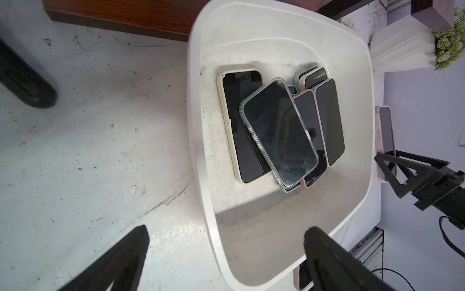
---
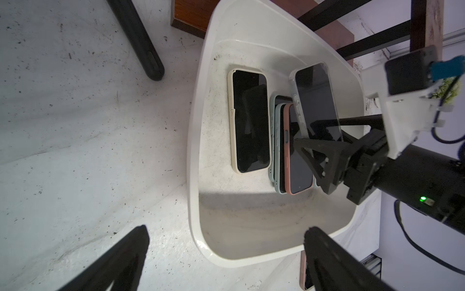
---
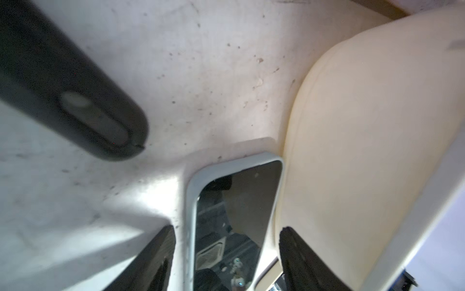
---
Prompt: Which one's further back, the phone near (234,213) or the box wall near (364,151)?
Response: the phone

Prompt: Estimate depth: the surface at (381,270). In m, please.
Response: about 0.069 m

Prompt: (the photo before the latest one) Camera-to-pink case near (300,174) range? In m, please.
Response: about 0.301 m

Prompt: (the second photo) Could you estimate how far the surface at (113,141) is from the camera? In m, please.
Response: about 0.178 m

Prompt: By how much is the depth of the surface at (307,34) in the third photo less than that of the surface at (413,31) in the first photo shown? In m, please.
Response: 0.282 m

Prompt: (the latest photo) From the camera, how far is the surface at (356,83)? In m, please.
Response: about 0.076 m

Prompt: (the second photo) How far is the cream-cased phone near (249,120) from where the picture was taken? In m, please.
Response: about 0.262 m

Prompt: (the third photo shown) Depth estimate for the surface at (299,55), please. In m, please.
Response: about 0.100 m

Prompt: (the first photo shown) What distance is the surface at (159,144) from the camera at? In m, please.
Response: about 0.186 m

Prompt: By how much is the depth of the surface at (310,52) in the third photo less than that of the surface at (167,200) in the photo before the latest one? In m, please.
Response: 0.102 m

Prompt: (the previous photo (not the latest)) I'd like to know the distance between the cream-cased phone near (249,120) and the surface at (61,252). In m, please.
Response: about 0.257 m

